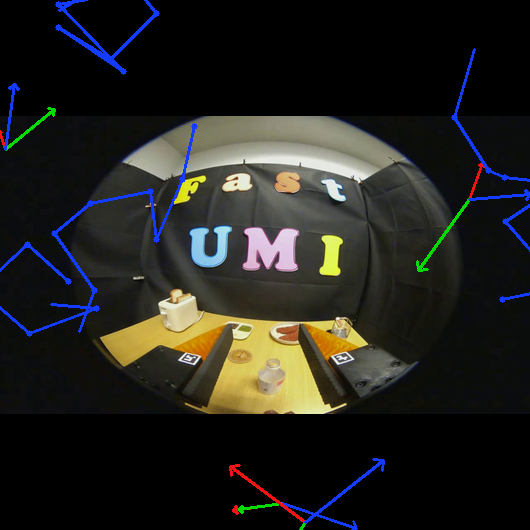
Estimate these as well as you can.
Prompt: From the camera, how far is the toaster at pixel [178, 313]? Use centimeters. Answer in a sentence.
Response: The depth of the toaster at pixel [178, 313] is 49.4 centimeters.

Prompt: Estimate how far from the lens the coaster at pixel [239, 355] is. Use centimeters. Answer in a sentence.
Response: In camera coordinates, the coaster at pixel [239, 355] has a depth of 37.4 centimeters.

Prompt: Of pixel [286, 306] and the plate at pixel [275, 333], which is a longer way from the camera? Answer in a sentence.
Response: Ranking pixel [286, 306] and the plate at pixel [275, 333] by depth, the farther comes out as pixel [286, 306].

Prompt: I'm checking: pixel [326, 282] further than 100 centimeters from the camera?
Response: No.

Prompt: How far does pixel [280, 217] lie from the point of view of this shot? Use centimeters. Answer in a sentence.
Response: The z-distance from the camera to pixel [280, 217] is 82.1 centimeters.

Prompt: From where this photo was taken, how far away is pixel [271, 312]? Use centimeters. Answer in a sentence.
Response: Relative to the camera, pixel [271, 312] sits at a depth of 83.9 centimeters.

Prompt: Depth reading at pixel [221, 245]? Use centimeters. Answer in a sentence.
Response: Pixel [221, 245] sits 83.6 centimeters from the camera.

